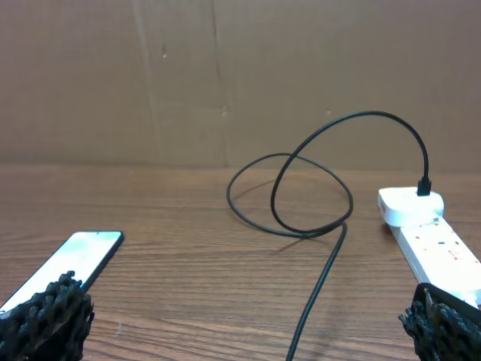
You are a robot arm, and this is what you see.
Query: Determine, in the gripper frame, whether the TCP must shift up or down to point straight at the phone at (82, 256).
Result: Down.
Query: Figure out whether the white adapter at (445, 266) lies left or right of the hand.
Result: Right.
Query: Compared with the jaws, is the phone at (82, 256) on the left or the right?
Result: Left.
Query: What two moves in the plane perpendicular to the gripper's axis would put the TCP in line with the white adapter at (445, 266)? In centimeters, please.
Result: 19.5 centimeters right, 14.8 centimeters down.
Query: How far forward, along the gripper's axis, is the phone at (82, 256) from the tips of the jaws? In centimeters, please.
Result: 25.5 centimeters.
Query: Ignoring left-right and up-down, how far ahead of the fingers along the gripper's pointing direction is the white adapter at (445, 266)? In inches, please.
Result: 7.7 inches.
